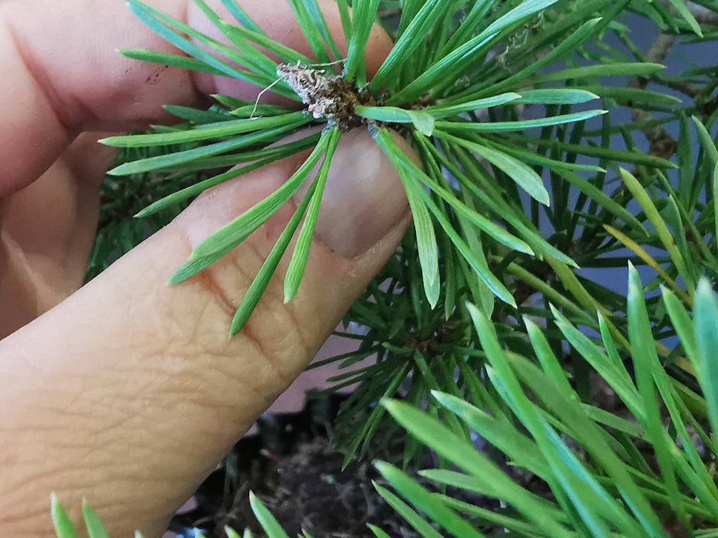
What's the end-to-end length of the dried bud debris near (324, 94)? I need it in centimeters. Use a full sentence. A ruler laid along the dried bud debris near (324, 94) would read about 1.3 centimetres.
How wide is the dried bud debris near (324, 94), for grasping purposes? I need it in centimeters. Use a full sentence. The dried bud debris near (324, 94) is approximately 0.6 centimetres in width.
please estimate depth for the dried bud debris near (324, 94)
I need it in centimeters. Use a full sentence. Measured from the camera, the dried bud debris near (324, 94) is 9.6 centimetres away.
